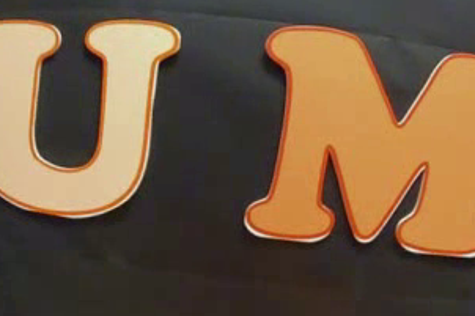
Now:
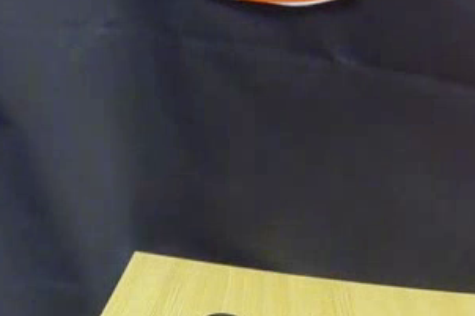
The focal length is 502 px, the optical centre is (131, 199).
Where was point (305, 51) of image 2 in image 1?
[84, 253]
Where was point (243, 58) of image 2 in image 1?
[37, 256]
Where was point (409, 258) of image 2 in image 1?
out of view
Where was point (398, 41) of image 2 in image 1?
[156, 240]
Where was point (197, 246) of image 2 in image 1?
out of view
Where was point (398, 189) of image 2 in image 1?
out of view
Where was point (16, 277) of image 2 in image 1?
out of view
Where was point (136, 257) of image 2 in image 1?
out of view
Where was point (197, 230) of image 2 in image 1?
out of view
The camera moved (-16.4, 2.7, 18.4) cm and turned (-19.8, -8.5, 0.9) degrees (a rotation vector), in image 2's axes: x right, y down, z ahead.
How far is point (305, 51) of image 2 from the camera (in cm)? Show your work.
In image 1: (84, 253)
Lens distortion: too large to triangulate
Depth by eye ≈ 53.5 cm
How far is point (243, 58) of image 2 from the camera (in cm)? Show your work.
In image 1: (37, 256)
Lens distortion: too large to triangulate
Depth by eye ≈ 56.8 cm
